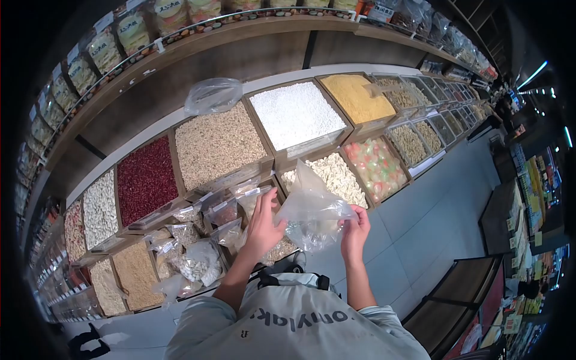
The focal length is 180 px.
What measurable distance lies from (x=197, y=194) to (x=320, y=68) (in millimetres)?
881

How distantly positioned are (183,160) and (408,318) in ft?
7.990

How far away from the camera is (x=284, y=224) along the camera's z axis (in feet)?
1.432

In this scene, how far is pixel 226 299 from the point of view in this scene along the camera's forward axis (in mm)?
377

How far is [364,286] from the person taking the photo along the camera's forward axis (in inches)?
16.05

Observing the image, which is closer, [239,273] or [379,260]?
[239,273]

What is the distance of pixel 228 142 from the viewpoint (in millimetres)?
624

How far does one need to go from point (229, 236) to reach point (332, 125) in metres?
0.601

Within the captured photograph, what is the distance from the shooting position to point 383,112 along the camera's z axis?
0.746m

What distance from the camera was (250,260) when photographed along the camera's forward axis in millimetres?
387

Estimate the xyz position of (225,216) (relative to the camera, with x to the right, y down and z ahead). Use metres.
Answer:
(-0.273, 0.092, 0.665)

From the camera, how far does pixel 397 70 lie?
3.419 feet

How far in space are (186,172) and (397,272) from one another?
201.0 centimetres

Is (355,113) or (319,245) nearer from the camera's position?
(319,245)

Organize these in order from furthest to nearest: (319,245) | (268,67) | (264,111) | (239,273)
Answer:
(268,67)
(264,111)
(319,245)
(239,273)

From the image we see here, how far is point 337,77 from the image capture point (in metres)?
0.744

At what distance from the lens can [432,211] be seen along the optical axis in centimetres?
197.2

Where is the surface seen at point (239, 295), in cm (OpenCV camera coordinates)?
(-14.5, 26.2, 39.8)

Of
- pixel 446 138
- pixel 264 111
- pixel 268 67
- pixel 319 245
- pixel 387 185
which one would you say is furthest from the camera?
pixel 446 138

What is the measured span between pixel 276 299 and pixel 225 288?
12.5 centimetres

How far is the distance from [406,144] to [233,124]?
1.012 metres

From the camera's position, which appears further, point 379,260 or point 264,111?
point 379,260

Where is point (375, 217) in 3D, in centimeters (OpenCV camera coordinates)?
(74.3, 24.0, 162.3)
